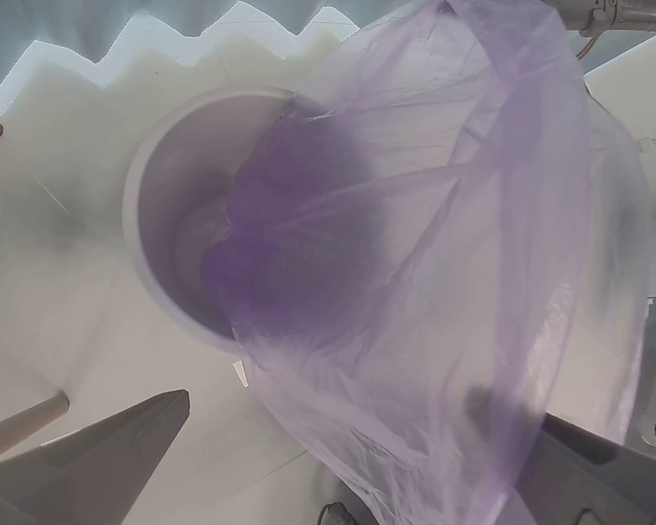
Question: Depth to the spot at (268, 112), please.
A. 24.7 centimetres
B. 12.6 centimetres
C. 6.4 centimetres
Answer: A

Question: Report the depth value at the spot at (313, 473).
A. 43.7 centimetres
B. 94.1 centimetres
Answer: A

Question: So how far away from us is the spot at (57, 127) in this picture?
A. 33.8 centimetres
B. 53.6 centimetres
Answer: A

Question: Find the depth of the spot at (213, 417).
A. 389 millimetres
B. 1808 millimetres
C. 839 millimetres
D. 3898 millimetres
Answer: A

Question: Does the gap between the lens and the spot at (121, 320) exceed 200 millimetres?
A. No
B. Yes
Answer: B

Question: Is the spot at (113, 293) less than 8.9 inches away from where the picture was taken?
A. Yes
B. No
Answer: B

